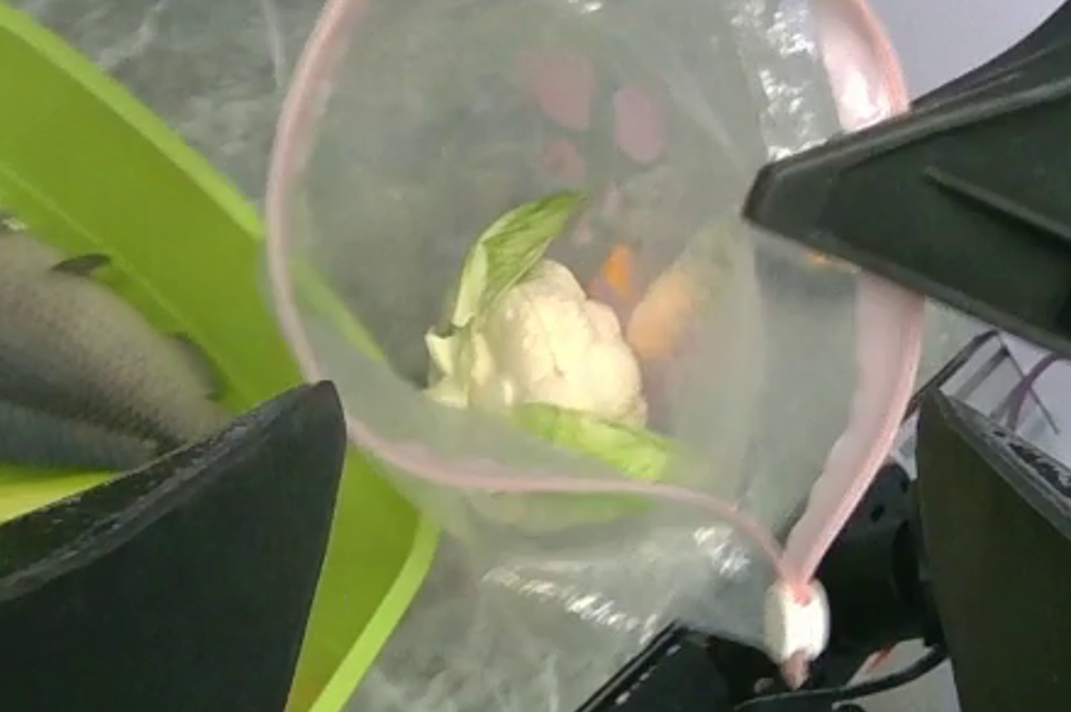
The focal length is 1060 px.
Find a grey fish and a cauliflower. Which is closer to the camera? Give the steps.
Grey fish: pixel (62, 386), depth ≈ 35.1 cm
Cauliflower: pixel (542, 354), depth ≈ 23.0 cm
Compare the depths: 23.0 < 35.1
Closer: cauliflower
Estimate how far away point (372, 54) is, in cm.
22.0
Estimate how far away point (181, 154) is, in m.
0.37
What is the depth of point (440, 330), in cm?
23.1
